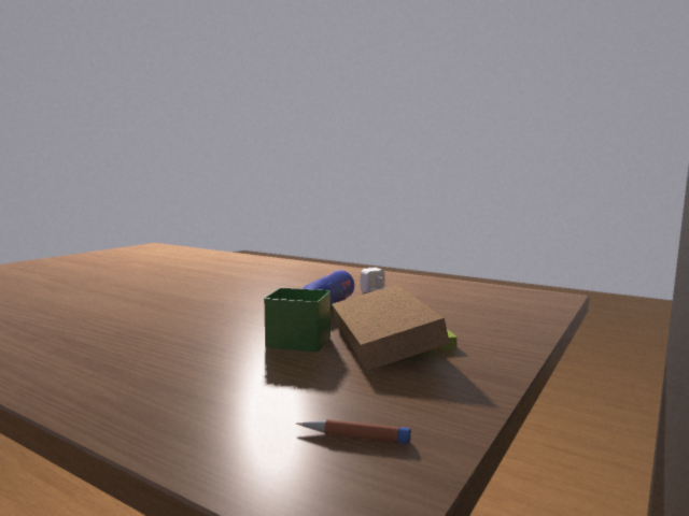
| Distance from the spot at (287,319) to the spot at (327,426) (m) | 0.207 |
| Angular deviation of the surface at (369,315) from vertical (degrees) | 75 |
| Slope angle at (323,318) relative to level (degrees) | 90 |
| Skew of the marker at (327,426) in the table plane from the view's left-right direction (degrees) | 12 |
